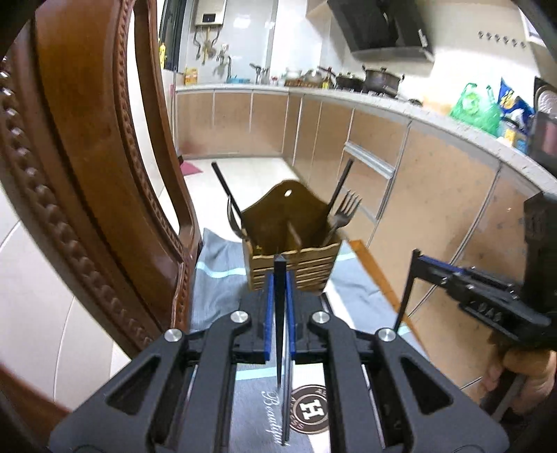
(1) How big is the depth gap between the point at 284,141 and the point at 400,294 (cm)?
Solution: 141.0
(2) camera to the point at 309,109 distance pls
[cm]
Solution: 148.5
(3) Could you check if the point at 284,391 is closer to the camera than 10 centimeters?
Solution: no
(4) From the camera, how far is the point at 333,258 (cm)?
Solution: 32.7
